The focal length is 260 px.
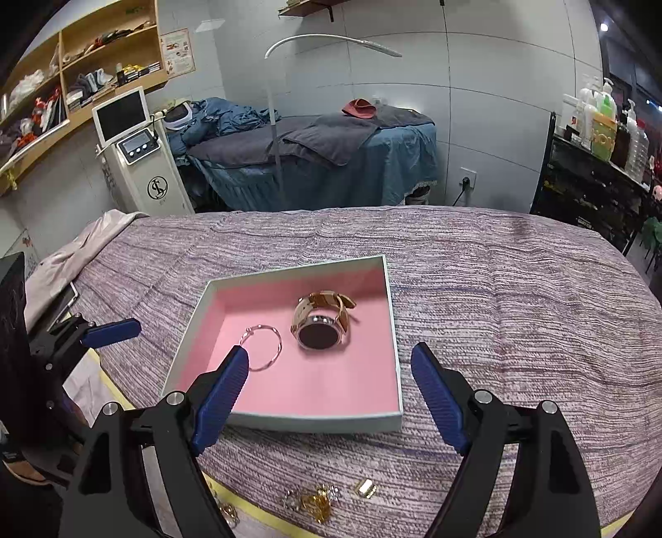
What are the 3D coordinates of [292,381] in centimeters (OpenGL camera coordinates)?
(-3.5, -9.3, -21.7)

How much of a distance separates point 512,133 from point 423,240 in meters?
1.01

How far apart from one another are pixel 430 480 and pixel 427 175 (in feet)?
3.40

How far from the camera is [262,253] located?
374mm

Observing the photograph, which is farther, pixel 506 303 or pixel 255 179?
pixel 255 179

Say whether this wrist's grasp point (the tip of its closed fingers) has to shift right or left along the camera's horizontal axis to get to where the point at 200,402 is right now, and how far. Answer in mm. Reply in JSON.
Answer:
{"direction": "left", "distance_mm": 45}

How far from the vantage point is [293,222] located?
425mm

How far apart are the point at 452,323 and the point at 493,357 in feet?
0.17

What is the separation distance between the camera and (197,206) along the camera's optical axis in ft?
5.62

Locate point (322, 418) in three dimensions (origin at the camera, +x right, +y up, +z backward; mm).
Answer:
(-5, -85, -139)

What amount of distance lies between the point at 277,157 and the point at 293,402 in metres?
0.72

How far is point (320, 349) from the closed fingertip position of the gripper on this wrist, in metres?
0.11

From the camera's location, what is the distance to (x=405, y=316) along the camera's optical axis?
9.41 inches

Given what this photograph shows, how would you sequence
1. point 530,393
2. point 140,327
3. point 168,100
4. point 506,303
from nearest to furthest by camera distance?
point 530,393
point 140,327
point 506,303
point 168,100

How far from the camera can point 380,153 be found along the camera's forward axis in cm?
72.8

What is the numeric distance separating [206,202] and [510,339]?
6.559ft

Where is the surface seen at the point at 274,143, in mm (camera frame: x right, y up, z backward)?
(-175, 422, -702)

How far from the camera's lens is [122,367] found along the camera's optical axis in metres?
0.24

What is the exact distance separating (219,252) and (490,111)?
1198 mm

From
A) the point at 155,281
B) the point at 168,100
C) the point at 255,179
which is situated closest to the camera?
the point at 155,281

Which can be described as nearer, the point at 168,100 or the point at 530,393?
the point at 530,393

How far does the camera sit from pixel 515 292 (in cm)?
21.5

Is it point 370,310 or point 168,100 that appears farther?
point 168,100

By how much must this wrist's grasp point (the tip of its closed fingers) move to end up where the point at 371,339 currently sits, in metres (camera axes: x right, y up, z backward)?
(0.037, -0.020, -0.101)

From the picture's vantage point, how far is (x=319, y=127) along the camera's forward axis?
780 mm

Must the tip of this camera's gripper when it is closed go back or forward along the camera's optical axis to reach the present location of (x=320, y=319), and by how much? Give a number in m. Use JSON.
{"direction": "forward", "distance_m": 0.086}

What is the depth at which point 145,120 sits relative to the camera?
1.01 meters
